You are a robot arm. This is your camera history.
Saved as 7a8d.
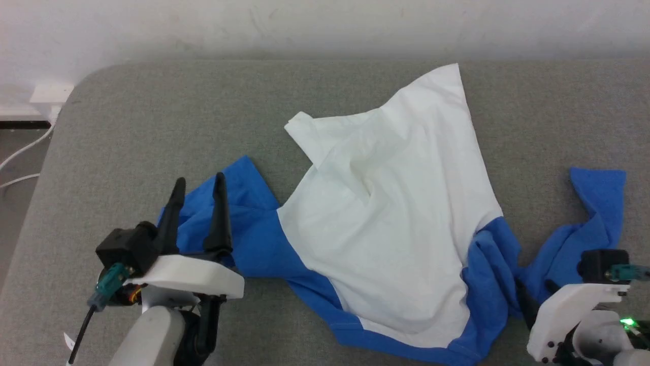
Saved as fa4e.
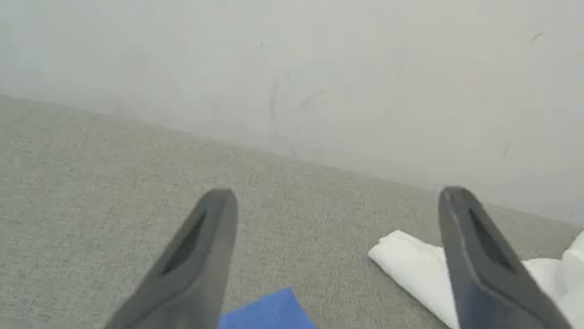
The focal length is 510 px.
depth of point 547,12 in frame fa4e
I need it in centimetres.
About 46.8 cm.
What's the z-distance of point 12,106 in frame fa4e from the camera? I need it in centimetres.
About 41.8 cm.
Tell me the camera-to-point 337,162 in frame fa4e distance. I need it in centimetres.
About 58.6 cm.
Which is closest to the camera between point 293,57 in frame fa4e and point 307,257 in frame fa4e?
Point 307,257 in frame fa4e.
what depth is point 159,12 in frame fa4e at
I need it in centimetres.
About 50.4 cm.
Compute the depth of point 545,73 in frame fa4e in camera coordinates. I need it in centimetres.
About 50.4 cm.
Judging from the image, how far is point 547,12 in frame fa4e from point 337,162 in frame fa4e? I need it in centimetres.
About 27.2 cm.
